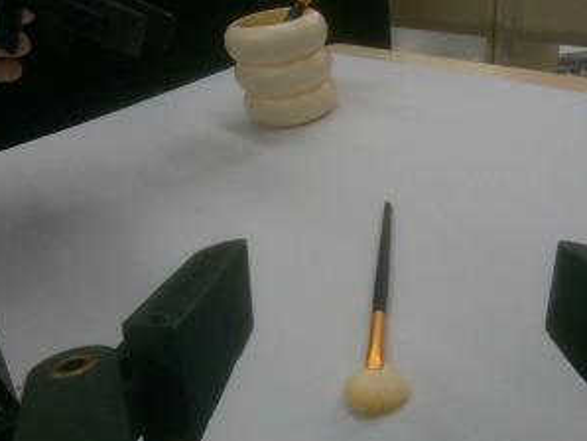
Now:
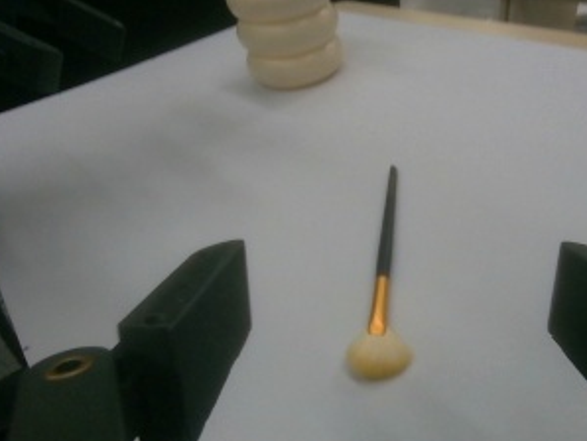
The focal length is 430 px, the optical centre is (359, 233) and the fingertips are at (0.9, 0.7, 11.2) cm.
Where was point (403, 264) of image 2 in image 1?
[399, 296]
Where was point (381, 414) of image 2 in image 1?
out of view
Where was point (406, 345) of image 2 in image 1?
[404, 379]
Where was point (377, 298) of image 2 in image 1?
[374, 332]
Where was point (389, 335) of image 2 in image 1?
[386, 370]
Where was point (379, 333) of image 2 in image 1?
[376, 368]
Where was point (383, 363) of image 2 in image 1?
[381, 399]
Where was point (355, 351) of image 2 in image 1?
[353, 386]
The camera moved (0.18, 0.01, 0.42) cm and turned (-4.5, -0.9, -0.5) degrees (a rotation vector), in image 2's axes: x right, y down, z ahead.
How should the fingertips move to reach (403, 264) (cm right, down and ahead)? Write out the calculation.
Same point in image 1: (399, 296)
Lens distortion: small
Without the rotation = (399, 296) rotated by (4.5, 0.9, 0.5) degrees = (405, 262)
Shift in x = 405 − 403 = 2 px, too small to triangulate
Estimated depth ≈ 24.3 cm
Right of the camera = (x − centre x) × depth ÷ focal length = (403 − 359) × 24.3 ÷ 430 = 2.5 cm
Down from the camera = (y − centre y) × depth ÷ focal length = (264 − 233) × 24.3 ÷ 430 = 1.8 cm
Offset = (right, down, depth) − fingertips = (2.5, 1.8, 24.3) − (0.9, 0.7, 11.2) = (1.6, 1.1, 13.1) cm
Between the fingers? no
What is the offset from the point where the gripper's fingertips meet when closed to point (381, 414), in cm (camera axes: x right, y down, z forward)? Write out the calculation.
Same point in image 1: out of view, so can't triangulate
Estimated depth ≈ 18.2 cm
Right of the camera = (x − centre x) × depth ÷ focal length = (381 − 359) × 18.2 ÷ 430 = 0.9 cm
Down from the camera = (y − centre y) × depth ÷ focal length = (414 − 233) × 18.2 ÷ 430 = 7.7 cm
Offset = (right, down, depth) − fingertips = (0.9, 7.7, 18.2) − (0.9, 0.7, 11.2) = (0.0, 7.0, 7.0) cm
Between the fingers? no
